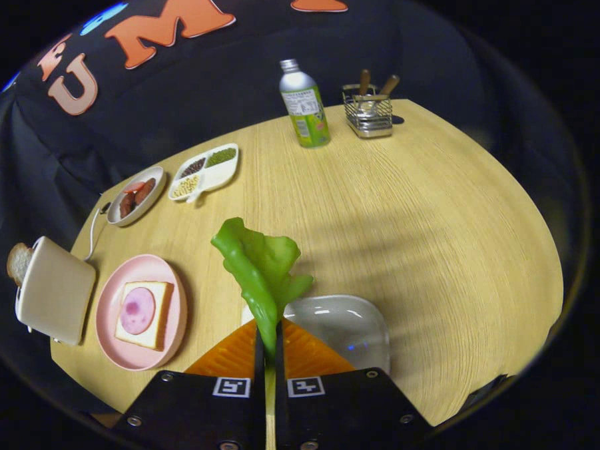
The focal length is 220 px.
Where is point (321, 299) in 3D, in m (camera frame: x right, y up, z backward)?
(0.022, -0.082, -0.199)

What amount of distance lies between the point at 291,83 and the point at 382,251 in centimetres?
30.1

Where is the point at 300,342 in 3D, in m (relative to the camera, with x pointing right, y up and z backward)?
(0.003, -0.075, -0.106)

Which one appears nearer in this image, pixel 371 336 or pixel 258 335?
pixel 258 335

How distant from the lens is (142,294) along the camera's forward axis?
22.3 centimetres

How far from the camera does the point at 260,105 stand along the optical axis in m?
0.54

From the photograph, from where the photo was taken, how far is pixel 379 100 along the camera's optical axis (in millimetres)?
292

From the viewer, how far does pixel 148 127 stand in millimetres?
562

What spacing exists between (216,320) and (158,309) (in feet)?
0.26

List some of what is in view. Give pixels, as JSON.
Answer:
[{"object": "leafy greens", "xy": [261, 270]}]

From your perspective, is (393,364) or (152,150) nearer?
(393,364)

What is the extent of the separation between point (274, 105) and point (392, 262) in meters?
0.58

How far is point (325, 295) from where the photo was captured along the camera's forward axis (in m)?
0.21

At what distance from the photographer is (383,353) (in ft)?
0.50

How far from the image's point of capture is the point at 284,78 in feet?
0.88

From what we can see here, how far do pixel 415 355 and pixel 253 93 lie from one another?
0.71 metres

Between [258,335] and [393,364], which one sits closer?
[258,335]

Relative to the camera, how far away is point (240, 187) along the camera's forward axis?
357 millimetres
